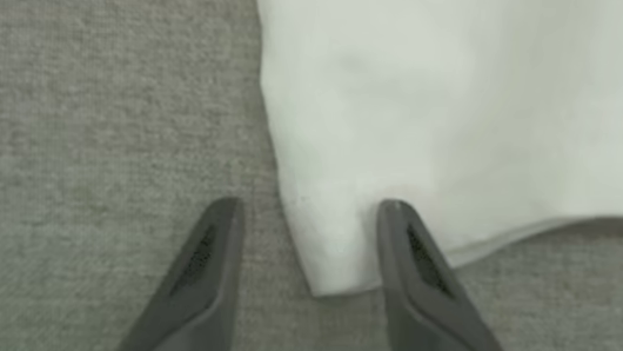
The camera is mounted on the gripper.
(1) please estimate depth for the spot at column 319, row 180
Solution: Maybe 10.0 cm.
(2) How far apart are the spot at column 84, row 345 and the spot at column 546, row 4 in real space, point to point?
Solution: Roughly 10.4 cm in a straight line.
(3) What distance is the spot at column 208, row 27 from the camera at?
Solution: 10.2 cm.
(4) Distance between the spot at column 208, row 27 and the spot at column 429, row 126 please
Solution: Roughly 4.4 cm.
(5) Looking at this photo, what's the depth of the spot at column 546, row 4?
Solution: I'd say 11.0 cm.
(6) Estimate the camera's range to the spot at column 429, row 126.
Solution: Somewhere near 10.7 cm.
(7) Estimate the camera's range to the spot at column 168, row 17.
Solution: Depth: 10.1 cm.
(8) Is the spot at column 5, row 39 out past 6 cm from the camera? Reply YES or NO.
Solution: YES.
